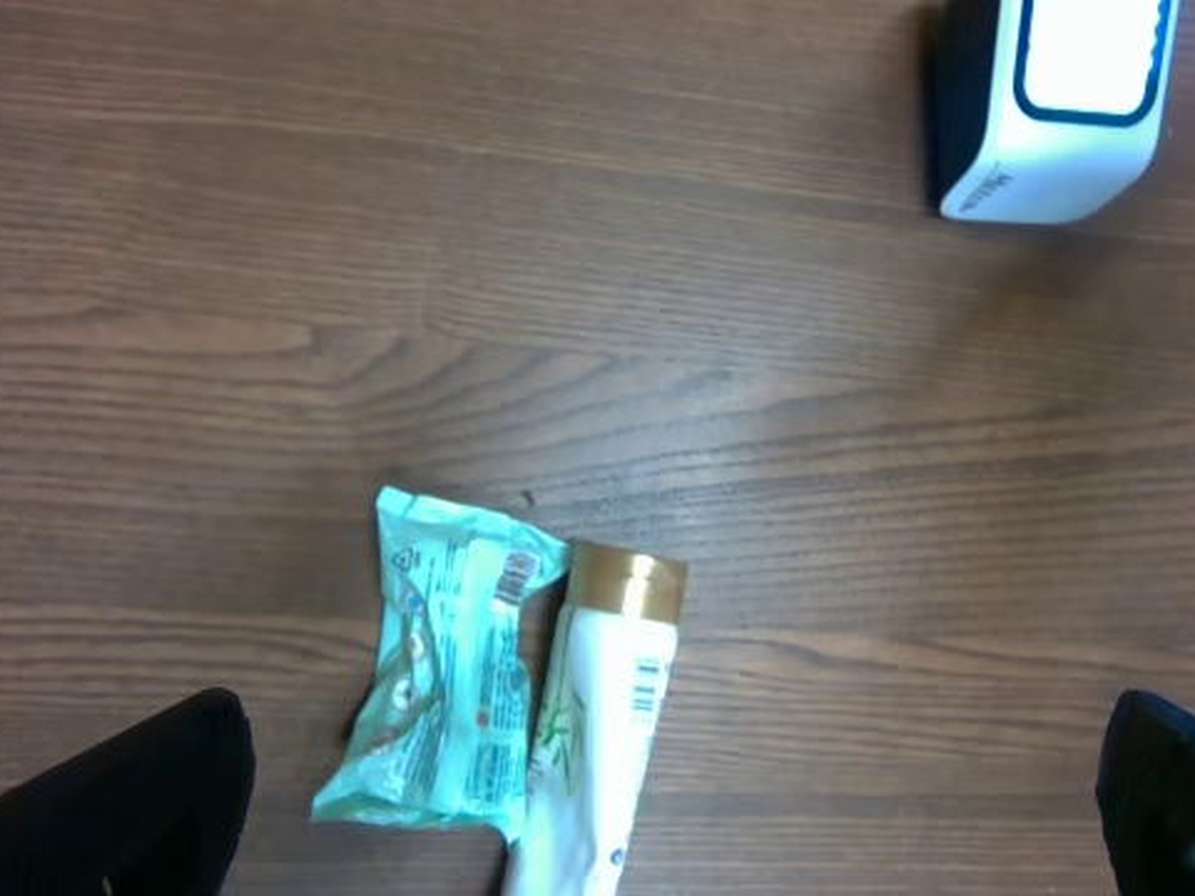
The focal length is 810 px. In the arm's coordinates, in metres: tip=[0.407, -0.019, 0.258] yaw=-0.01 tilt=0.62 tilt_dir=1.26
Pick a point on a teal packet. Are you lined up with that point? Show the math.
Teal packet: at (429, 772)
Going straight down, the gripper lands at: (535, 609)
Gap right in the image ≈ -0.039 m
Gap up in the image ≈ -0.059 m
Image right, in the arm's axes = (cos(yaw), sin(yaw)) = (cos(-0.01), sin(-0.01)) = (1.000, -0.010)
Image up, in the arm's axes = (-sin(yaw), cos(yaw)) = (0.010, 1.000)
Move = gap right · image right + gap up · image up = -0.039 · (1.000, -0.010) + (-0.059) · (0.010, 1.000) = (-0.040, -0.059) m
New position = tip + move = (0.407, -0.019) + (-0.040, -0.059) = (0.367, -0.078) m
Length of the move = √((-0.040)² + (-0.059)²) = 0.071 m
Lined up (within 0.02 m)? 0.071 ≥ 0.02, so no
